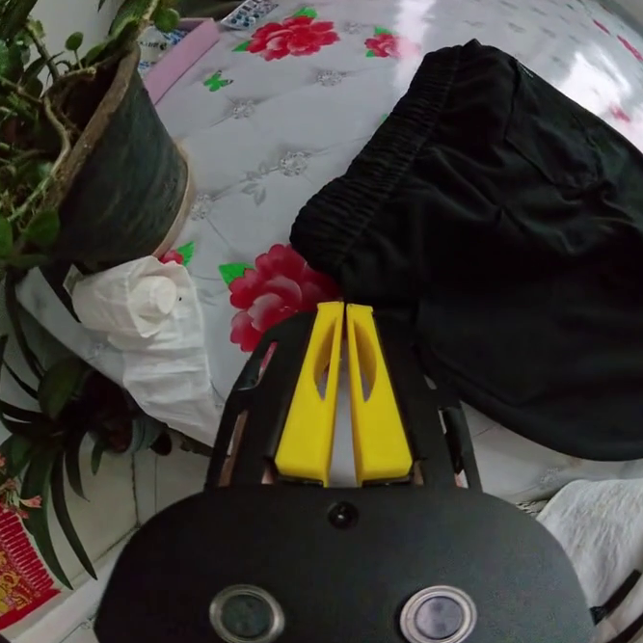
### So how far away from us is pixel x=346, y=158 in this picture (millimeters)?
Pixel x=346, y=158 sits about 225 millimeters away.

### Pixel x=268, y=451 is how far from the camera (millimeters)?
About 67 millimeters.

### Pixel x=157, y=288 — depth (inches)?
The camera is 8.3 inches from pixel x=157, y=288.

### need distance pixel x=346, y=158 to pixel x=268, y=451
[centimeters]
About 24.6 centimeters.

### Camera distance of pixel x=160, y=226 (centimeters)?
Roughly 21.2 centimeters.

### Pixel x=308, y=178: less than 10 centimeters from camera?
Nope.

